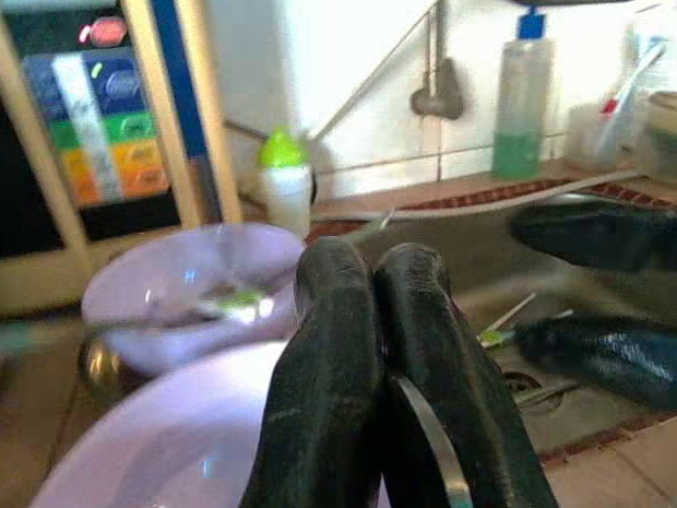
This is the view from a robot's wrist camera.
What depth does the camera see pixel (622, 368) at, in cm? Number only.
13.5
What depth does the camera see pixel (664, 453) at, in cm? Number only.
22.2
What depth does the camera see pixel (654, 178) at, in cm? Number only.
54.3
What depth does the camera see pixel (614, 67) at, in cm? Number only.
63.3
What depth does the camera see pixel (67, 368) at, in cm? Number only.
30.8
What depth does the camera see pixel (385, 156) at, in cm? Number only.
57.3
